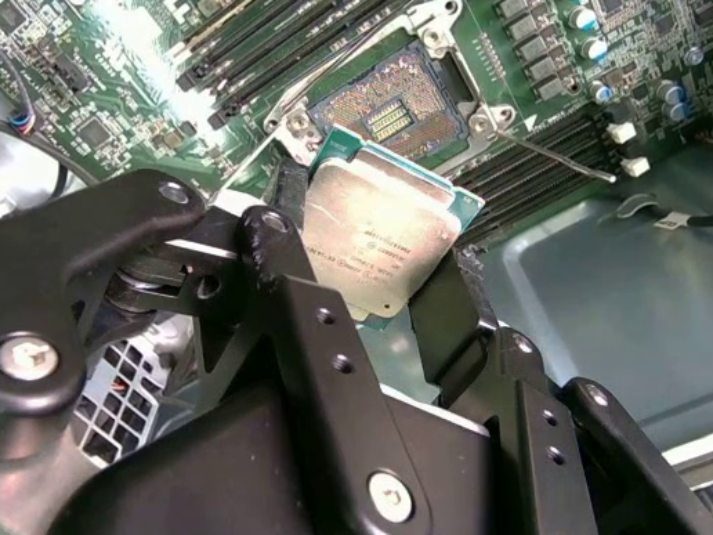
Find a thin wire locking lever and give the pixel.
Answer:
[556, 156]

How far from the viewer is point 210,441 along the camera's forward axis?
6.7 centimetres

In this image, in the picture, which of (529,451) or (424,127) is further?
(424,127)

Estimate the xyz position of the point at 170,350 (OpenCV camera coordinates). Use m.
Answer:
(-0.122, 0.054, 0.354)

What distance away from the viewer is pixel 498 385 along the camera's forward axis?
0.11m

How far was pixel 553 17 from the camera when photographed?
0.24 meters

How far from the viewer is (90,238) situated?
8.3 centimetres

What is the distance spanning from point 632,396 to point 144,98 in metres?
0.24

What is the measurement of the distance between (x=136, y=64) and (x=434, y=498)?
233mm

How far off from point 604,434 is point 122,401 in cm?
27.5

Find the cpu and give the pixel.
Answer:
[379,235]

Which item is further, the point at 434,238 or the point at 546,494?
the point at 434,238

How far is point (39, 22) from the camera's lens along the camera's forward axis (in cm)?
22.8

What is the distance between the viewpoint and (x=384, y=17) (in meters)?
0.23

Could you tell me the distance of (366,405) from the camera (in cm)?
7.5

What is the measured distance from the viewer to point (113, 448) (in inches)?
11.23

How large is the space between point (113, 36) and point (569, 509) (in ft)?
0.81

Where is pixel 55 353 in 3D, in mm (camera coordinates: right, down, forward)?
(-36, 10, 64)

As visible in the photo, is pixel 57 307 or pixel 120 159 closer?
pixel 57 307
